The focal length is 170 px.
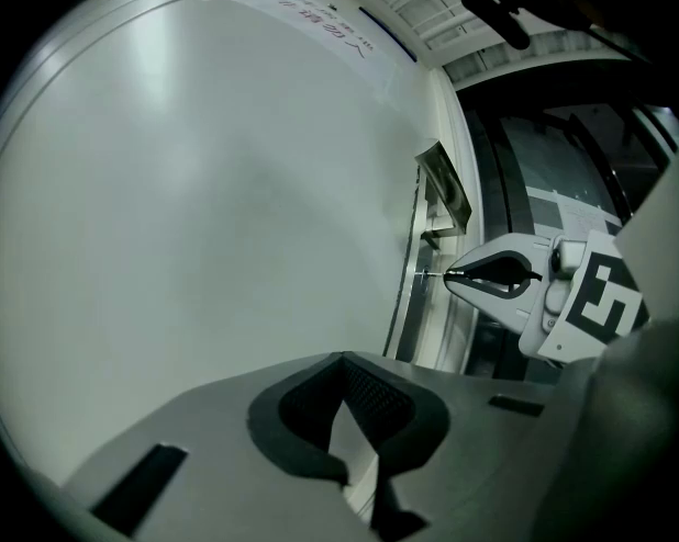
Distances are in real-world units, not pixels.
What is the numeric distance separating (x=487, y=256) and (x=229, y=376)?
0.806 ft

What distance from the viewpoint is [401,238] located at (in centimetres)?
18.6

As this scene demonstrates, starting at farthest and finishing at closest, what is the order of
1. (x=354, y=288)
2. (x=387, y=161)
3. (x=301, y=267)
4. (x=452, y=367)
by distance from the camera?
(x=452, y=367), (x=387, y=161), (x=354, y=288), (x=301, y=267)

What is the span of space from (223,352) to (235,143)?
13.3 centimetres

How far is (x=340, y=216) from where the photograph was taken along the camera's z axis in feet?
0.437

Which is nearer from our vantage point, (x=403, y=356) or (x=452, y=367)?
(x=403, y=356)

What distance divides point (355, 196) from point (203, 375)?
6.95 inches

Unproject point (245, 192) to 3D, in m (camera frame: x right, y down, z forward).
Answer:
(-0.058, -0.049, 0.090)

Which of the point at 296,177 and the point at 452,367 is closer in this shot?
the point at 296,177

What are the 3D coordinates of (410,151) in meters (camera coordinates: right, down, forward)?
(0.106, -0.180, 0.207)

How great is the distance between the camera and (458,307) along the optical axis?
221 mm

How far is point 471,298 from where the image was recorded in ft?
0.461

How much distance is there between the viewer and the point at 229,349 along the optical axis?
0.084 metres

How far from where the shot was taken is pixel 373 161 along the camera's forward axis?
0.517 feet

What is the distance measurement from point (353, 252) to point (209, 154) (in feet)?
0.418

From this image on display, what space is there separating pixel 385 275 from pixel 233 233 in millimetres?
139

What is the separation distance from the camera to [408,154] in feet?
0.666

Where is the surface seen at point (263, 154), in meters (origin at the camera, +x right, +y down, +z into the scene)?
(-0.052, -0.080, 0.094)

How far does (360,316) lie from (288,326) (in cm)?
6.8

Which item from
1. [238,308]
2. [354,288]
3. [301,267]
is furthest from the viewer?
[354,288]

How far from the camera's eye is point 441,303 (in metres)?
0.214

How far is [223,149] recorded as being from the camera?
0.079 meters

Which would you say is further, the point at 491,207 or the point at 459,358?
the point at 491,207
